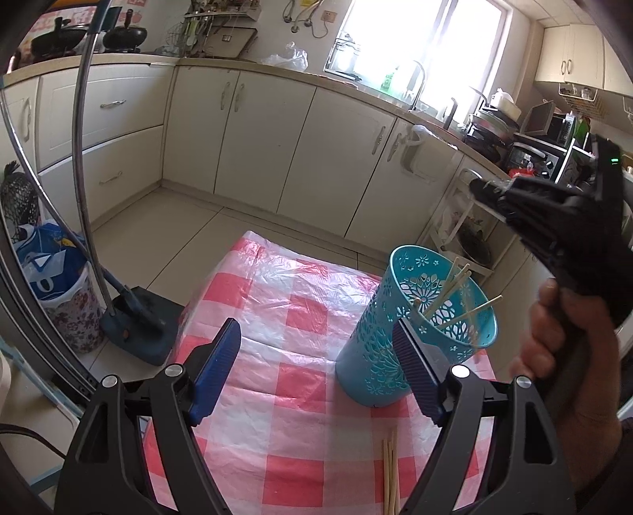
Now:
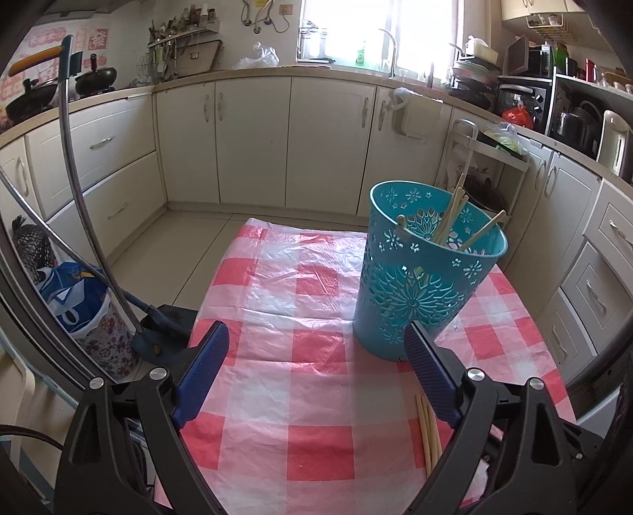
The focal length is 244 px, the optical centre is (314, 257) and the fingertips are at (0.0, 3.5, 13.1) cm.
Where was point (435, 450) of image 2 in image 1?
[394, 489]
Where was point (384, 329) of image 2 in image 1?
[369, 381]
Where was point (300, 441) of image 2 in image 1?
[277, 470]
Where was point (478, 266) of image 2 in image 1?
[470, 352]
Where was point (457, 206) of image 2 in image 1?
[459, 280]
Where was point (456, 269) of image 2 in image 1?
[451, 353]
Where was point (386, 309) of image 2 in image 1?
[377, 367]
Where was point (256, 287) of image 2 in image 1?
[248, 311]
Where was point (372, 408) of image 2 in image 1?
[344, 447]
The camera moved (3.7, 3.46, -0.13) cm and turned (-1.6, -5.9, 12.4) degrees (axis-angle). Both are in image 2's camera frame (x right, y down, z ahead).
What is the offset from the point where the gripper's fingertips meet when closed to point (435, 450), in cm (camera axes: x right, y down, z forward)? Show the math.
In image 1: (394, 489)
Lens distortion: too large to triangulate
Depth ≈ 15.4 cm
Right of the camera ≈ 11.4 cm
Down from the camera ≈ 18.2 cm
From the fingertips = (right, down, depth) − fingertips = (11.4, 18.2, 15.4) − (0.0, 3.5, 13.1) = (11.4, 14.7, 2.3) cm
Between the fingers? no
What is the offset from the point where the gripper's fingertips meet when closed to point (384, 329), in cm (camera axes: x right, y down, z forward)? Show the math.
In image 1: (369, 381)
Lens distortion: too large to triangulate
Depth ≈ 21.7 cm
Right of the camera ≈ 6.6 cm
Down from the camera ≈ 6.8 cm
From the fingertips = (right, down, depth) − fingertips = (6.6, 6.8, 21.7) − (0.0, 3.5, 13.1) = (6.6, 3.3, 8.6) cm
Between the fingers? no
